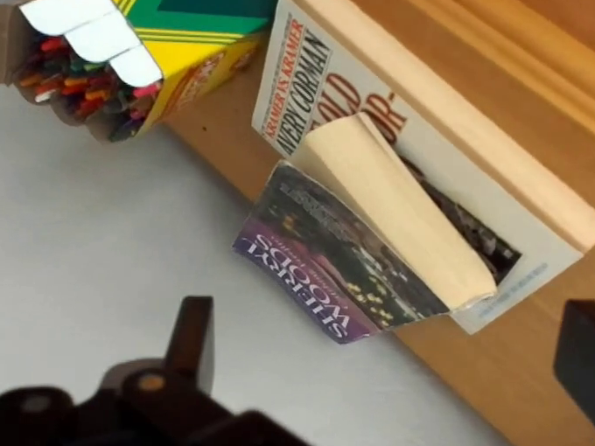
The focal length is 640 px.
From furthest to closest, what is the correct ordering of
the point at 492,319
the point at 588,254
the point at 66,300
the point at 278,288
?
the point at 278,288, the point at 66,300, the point at 492,319, the point at 588,254

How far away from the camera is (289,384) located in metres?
0.450

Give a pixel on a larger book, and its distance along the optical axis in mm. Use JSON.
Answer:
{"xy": [459, 119], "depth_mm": 291}

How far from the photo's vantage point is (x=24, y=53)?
30.6 centimetres

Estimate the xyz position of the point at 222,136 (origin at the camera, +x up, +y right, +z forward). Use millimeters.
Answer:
(61, -54, 459)

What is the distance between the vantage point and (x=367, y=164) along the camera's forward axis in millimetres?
300

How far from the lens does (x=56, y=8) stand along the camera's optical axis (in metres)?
0.280

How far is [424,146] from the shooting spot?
29.7 centimetres

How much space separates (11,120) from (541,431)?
0.462m

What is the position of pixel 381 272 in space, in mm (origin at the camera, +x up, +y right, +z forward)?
(-25, 41, 316)

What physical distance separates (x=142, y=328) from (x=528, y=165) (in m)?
0.285

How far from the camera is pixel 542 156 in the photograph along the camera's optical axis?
0.934ft

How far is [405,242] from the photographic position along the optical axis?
0.966 ft

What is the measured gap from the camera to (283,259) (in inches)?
15.84

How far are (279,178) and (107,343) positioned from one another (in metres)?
0.206

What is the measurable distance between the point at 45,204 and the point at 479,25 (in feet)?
1.151

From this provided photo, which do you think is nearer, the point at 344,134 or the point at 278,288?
the point at 344,134

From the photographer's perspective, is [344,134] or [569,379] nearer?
[569,379]
